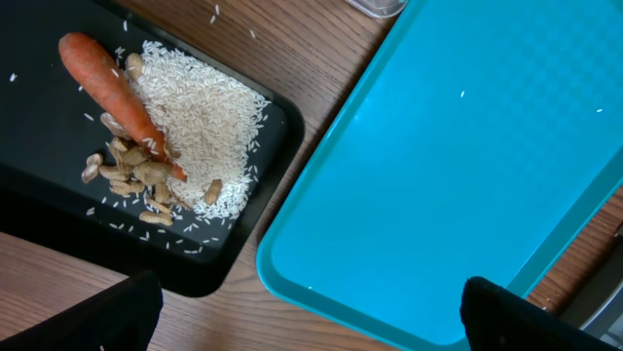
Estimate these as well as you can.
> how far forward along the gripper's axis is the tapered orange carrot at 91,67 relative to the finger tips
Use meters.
0.158 meters
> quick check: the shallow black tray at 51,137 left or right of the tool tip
Left
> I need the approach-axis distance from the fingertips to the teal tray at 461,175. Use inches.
8.4 inches
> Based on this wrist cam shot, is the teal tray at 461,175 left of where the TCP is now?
No
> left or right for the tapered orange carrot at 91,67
Left
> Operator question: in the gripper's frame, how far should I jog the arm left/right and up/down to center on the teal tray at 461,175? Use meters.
Right: 0.150 meters; down: 0.065 meters
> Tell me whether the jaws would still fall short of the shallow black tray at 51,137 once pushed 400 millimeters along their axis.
No
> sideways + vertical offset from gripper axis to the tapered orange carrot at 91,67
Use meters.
Left: 0.153 meters; up: 0.044 meters
